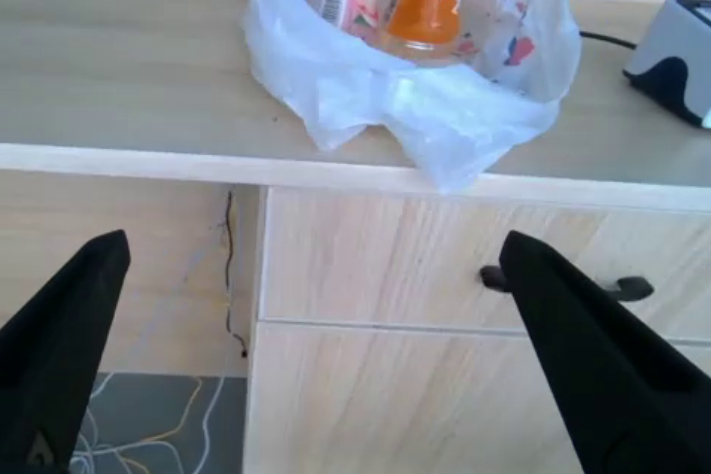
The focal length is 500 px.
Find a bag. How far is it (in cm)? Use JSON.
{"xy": [433, 91], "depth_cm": 28.5}
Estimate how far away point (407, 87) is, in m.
0.277
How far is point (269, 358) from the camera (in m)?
0.454
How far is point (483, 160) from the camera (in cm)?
28.3
